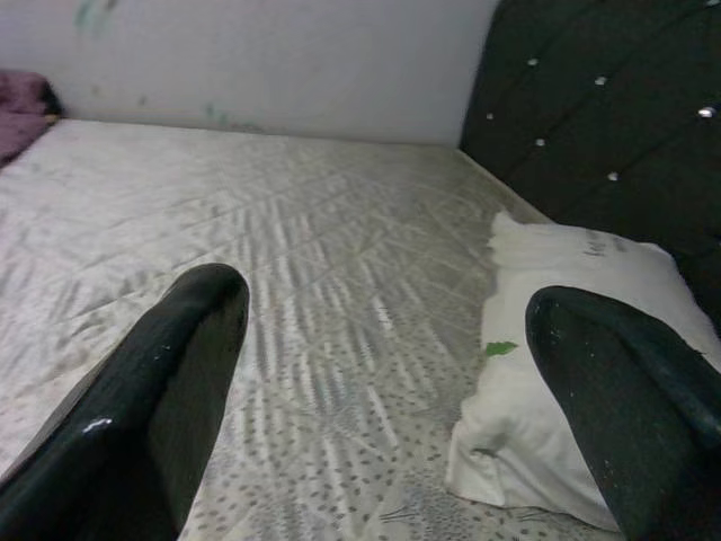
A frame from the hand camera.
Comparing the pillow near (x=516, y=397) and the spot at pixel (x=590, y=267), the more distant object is the spot at pixel (x=590, y=267).
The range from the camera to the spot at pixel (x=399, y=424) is 57 cm.
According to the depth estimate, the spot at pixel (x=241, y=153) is 127 cm from the camera.
